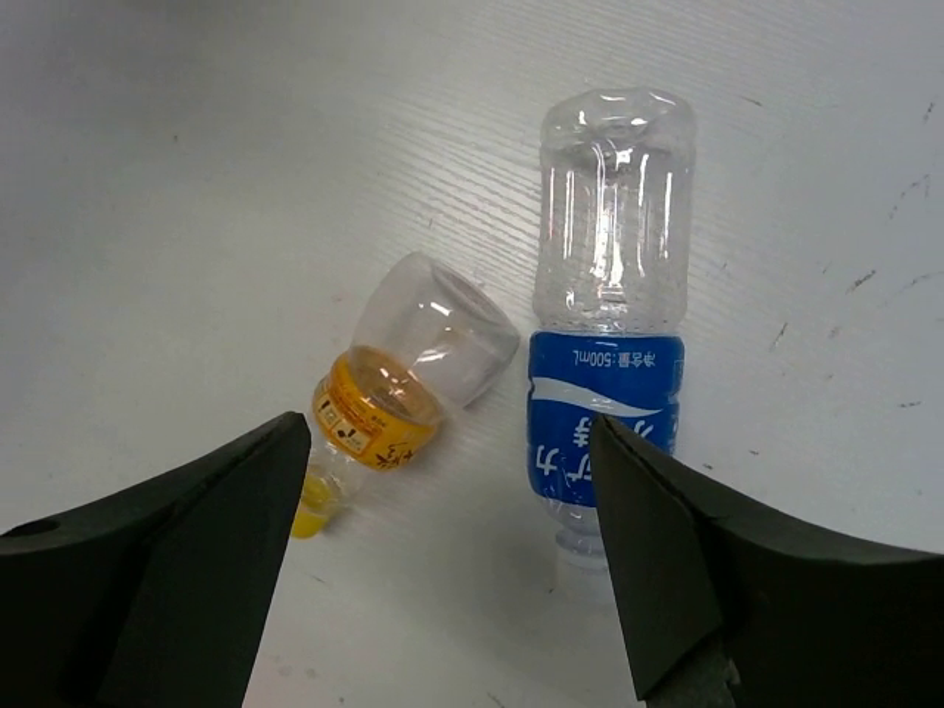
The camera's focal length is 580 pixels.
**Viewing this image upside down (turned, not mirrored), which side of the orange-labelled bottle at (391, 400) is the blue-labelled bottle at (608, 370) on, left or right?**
left

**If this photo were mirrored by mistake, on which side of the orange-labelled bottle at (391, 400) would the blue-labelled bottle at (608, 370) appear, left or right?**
left

